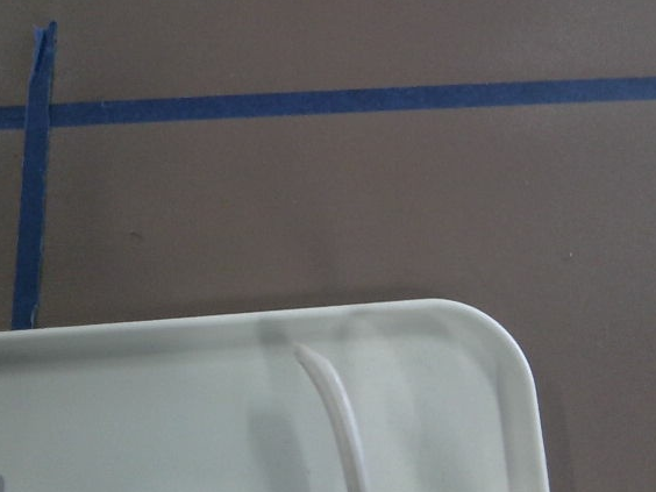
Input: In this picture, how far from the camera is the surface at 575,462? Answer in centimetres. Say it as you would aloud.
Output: Nineteen centimetres.
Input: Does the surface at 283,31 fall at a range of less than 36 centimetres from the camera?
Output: Yes.
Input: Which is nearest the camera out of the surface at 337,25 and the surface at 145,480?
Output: The surface at 145,480.
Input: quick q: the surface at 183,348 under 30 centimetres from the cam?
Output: Yes.
